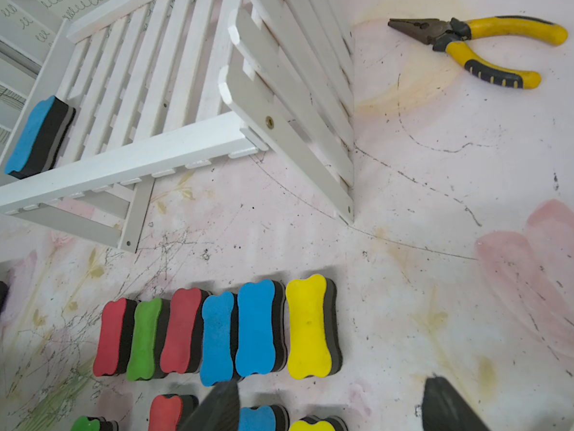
Which has the lower depth value, the spot at pixel (271, 369) or the spot at pixel (551, 287)?
[A] the spot at pixel (271, 369) [B] the spot at pixel (551, 287)

B

Give me the depth of the spot at pixel (296, 202).
[A] 50.7 centimetres [B] 32.5 centimetres [C] 79.1 centimetres

B

i need the depth for the spot at pixel (330, 101)
[A] 26.7 centimetres [B] 53.3 centimetres [C] 13.4 centimetres

A

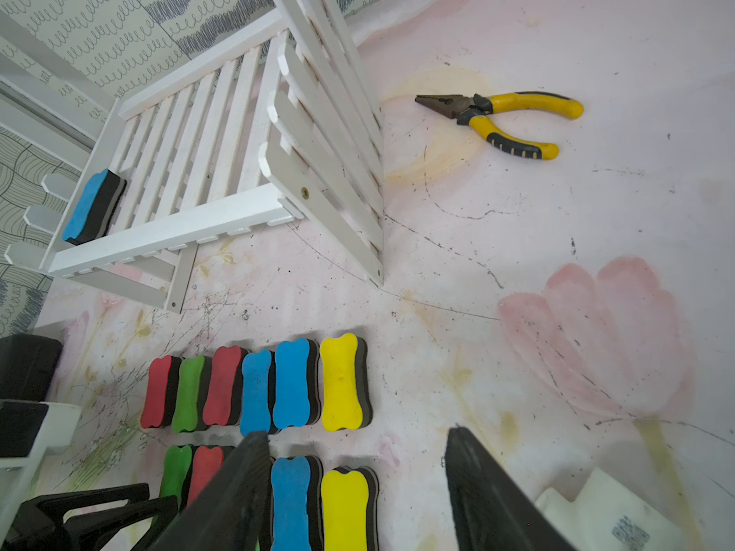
Which has the lower depth value, the spot at pixel (416, 58) or the spot at pixel (286, 190)?
[A] the spot at pixel (286, 190) [B] the spot at pixel (416, 58)

A

Give me the depth of the spot at pixel (247, 393).
[A] 29.1 centimetres [B] 58.9 centimetres

A

i need the depth for the spot at pixel (135, 31)
[A] 51.2 centimetres [B] 35.2 centimetres [C] 74.5 centimetres

A

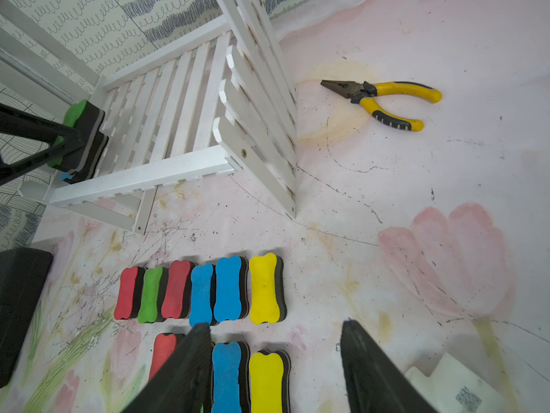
Which has the lower depth value, the spot at pixel (267, 184) or the spot at pixel (223, 125)?
[A] the spot at pixel (223, 125) [B] the spot at pixel (267, 184)

A

Give me the depth of the spot at pixel (417, 187).
[A] 25.6 centimetres [B] 14.6 centimetres [C] 44.7 centimetres [D] 78.2 centimetres

A

i need the depth for the spot at pixel (110, 383)
[A] 33.2 centimetres [B] 69.4 centimetres

A

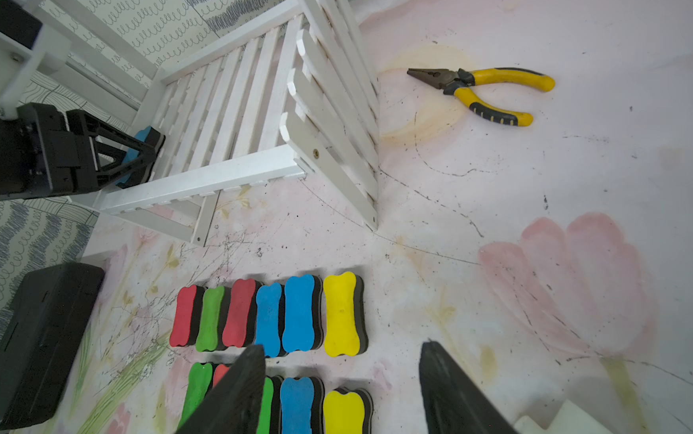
Which has the lower depth value, the spot at pixel (54, 333) or the spot at pixel (596, 117)?
[A] the spot at pixel (54, 333) [B] the spot at pixel (596, 117)

B

Give me the depth of the spot at pixel (625, 81).
[A] 14.0 centimetres [B] 42.1 centimetres [C] 8.0 centimetres [D] 24.3 centimetres

D

i need the depth for the spot at pixel (628, 319)
[A] 6.3 centimetres [B] 19.2 centimetres [C] 11.0 centimetres

B

